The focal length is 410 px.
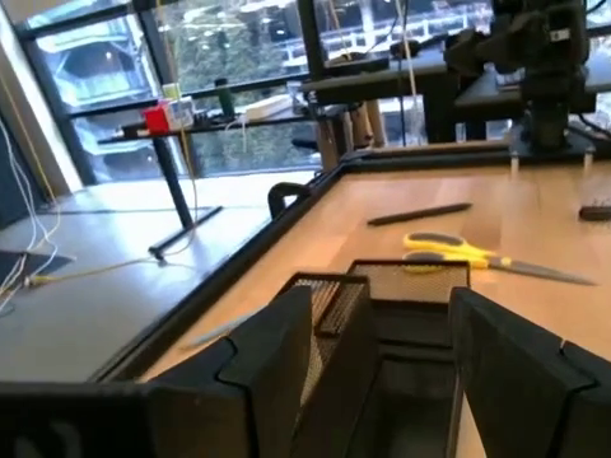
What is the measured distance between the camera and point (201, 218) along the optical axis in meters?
3.308

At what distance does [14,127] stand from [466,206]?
15.316 feet

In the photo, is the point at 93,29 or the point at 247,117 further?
the point at 93,29

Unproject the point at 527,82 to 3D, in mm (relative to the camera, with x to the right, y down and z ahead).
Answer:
(342, -227, 603)

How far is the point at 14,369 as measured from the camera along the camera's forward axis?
1984 millimetres

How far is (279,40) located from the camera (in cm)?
339.7

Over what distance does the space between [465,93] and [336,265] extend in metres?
0.740

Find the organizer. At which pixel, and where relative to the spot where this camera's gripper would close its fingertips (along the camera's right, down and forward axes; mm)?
(381, 302), offset (53, 50, 283)

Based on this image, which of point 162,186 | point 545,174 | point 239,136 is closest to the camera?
point 545,174

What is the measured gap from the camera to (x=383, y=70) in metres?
1.078

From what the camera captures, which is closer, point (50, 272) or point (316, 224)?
point (316, 224)

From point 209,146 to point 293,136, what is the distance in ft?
2.983

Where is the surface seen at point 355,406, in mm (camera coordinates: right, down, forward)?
(34, 118, 271)

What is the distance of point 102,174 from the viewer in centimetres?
466.8

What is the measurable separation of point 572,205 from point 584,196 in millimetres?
34

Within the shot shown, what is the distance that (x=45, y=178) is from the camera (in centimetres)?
432.3

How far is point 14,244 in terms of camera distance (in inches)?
141.01

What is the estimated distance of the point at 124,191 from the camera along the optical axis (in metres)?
4.523
